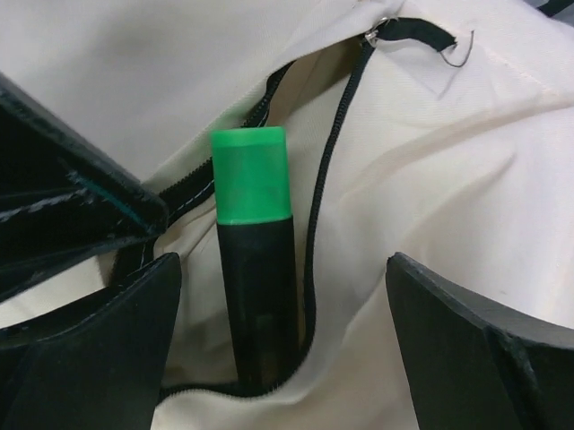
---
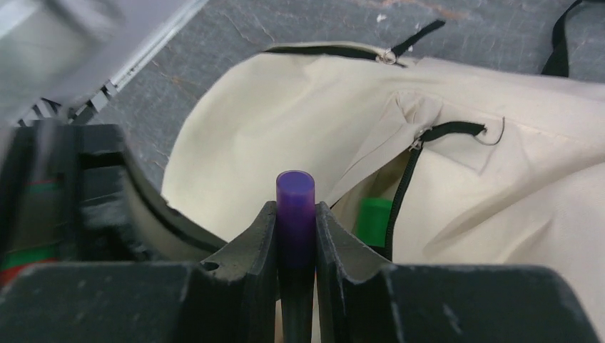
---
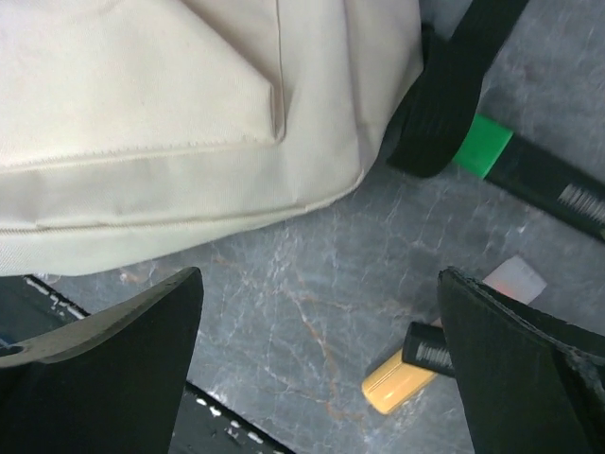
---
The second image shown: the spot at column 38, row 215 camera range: 70 mm.
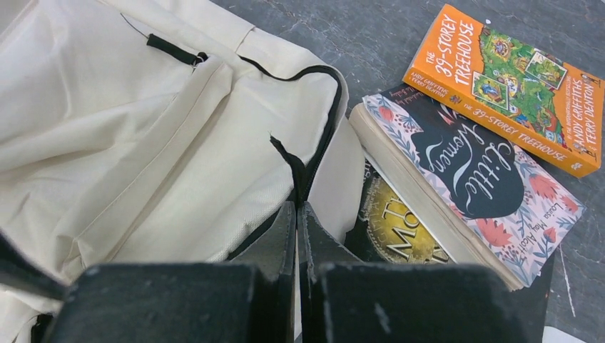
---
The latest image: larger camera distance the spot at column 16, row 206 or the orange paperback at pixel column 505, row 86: The orange paperback at pixel column 505, row 86.
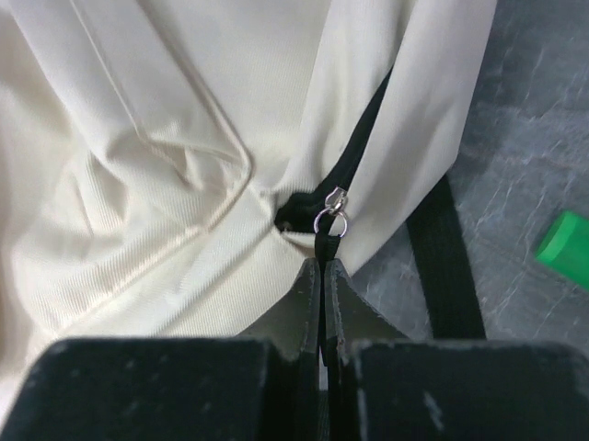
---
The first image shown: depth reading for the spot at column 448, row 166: 172 mm.
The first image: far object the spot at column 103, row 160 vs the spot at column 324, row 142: The spot at column 324, row 142.
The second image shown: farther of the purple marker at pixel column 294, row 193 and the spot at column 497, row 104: The spot at column 497, row 104.
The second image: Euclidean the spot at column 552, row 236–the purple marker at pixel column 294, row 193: 156 mm.
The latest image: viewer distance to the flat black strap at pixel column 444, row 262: 193 mm.
